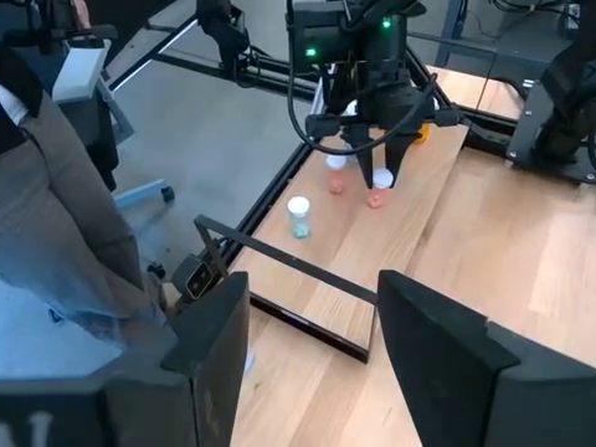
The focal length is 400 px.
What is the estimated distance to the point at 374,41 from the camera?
1.473 ft

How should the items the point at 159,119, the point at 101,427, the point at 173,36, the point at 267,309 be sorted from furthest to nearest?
the point at 173,36 → the point at 159,119 → the point at 267,309 → the point at 101,427

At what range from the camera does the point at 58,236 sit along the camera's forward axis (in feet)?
2.381

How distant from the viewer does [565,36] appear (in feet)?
6.046

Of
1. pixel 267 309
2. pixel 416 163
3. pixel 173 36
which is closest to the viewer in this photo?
pixel 267 309

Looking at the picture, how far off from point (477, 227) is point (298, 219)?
0.272 metres

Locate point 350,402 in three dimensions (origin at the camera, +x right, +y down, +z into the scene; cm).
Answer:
(6.1, 20.8, 46.4)

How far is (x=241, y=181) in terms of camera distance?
6.001ft

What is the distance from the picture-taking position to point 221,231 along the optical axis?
1.359 ft

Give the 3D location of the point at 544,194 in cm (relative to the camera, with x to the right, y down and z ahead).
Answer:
(37.3, -4.4, 61.3)

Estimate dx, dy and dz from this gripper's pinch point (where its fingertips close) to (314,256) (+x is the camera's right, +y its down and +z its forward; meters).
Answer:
(0.015, 0.026, 0.421)

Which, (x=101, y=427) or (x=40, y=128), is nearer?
(x=101, y=427)

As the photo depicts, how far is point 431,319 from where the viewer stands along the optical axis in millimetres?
78

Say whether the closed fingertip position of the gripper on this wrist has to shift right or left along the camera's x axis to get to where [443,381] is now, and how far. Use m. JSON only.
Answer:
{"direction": "right", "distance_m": 0.021}

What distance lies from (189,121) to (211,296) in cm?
218.2

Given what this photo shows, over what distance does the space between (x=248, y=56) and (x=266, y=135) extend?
1.173 metres

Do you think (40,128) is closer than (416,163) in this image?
No

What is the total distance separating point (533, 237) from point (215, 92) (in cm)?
200.1

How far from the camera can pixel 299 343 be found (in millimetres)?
510

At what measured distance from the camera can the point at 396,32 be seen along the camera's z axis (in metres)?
0.446

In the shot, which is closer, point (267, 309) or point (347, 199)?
point (267, 309)

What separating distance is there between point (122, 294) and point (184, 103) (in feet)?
4.985

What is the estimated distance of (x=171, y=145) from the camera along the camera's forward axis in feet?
6.614

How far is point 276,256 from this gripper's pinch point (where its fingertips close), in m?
0.271

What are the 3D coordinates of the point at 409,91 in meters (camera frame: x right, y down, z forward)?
(0.125, -0.149, 0.452)

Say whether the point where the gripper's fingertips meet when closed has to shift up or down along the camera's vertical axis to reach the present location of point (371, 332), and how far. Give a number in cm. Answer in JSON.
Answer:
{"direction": "down", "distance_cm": 10.8}

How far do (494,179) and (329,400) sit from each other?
16.65 inches
